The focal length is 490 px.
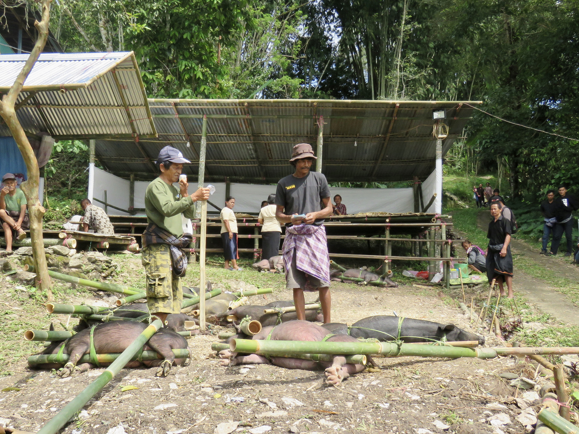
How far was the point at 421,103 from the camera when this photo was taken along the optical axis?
10084 mm

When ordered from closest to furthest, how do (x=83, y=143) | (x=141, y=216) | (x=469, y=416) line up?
(x=469, y=416), (x=141, y=216), (x=83, y=143)

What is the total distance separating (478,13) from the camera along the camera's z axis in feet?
48.3

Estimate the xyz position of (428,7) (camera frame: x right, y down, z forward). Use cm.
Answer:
(522, -793, 1866)

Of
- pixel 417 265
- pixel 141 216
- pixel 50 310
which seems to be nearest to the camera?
pixel 50 310

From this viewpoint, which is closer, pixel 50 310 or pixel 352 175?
pixel 50 310

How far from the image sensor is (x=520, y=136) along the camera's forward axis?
1636cm

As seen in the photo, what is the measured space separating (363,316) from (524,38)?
41.4 feet

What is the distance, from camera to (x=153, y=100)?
1049cm

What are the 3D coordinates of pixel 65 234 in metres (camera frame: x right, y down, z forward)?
(-3.69, 0.29, 7.86)

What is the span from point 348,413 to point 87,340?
2.10 metres

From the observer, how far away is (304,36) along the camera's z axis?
827 inches

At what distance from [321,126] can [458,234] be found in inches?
287

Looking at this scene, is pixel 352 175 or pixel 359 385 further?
pixel 352 175

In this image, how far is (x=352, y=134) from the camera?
11563 mm

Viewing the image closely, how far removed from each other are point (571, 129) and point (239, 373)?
47.2 feet

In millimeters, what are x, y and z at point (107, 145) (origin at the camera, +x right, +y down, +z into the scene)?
(-4927, -1937, 13002)

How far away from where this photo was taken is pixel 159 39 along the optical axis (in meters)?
13.0

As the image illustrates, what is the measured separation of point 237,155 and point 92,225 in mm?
4859

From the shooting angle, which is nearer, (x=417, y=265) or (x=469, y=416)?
(x=469, y=416)

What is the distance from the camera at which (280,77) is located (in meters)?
20.3

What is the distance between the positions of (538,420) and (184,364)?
8.20ft

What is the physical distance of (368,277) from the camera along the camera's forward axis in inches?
376
